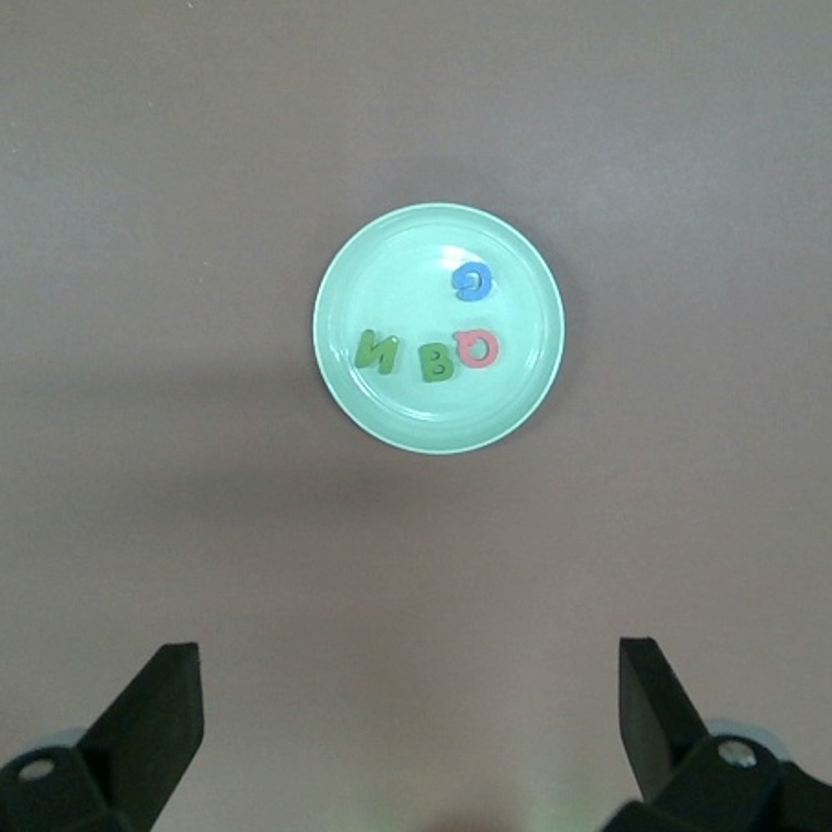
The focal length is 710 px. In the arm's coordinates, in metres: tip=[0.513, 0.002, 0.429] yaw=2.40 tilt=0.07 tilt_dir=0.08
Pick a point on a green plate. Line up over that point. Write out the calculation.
Green plate: pixel (438, 308)
Going straight down, the gripper lands at: (463, 380)
Gap right in the image ≈ -0.019 m
Gap up in the image ≈ 0.060 m
Image right, in the arm's axes = (cos(yaw), sin(yaw)) = (cos(2.40), sin(2.40)) = (-0.737, 0.675)
Image up, in the arm's axes = (-sin(yaw), cos(yaw)) = (-0.675, -0.737)
Move = gap right · image right + gap up · image up = -0.019 · (-0.737, 0.675) + 0.060 · (-0.675, -0.737) = (-0.026, -0.057) m
Target = tip + move = (0.513, 0.002) + (-0.026, -0.057) = (0.487, -0.055) m
Distance to move = √((-0.026)² + (-0.057)²) = 0.063 m
Lined up to begin with (within 0.02 m)? 0.063 ≥ 0.02, so no
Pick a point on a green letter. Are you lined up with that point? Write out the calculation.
Green letter: pixel (369, 354)
Going straight down, the gripper lands at: (463, 380)
Gap right in the image ≈ -0.077 m
Gap up in the image ≈ 0.023 m
Image right, in the arm's axes = (cos(yaw), sin(yaw)) = (cos(2.40), sin(2.40)) = (-0.737, 0.675)
Image up, in the arm's axes = (-sin(yaw), cos(yaw)) = (-0.675, -0.737)
Move = gap right · image right + gap up · image up = -0.077 · (-0.737, 0.675) + 0.023 · (-0.675, -0.737) = (0.041, -0.069) m
Target = tip + move = (0.513, 0.002) + (0.041, -0.069) = (0.554, -0.067) m
Distance to move = √(0.041² + (-0.069)²) = 0.080 m
Lined up (within 0.02 m)? 0.080 ≥ 0.02, so no
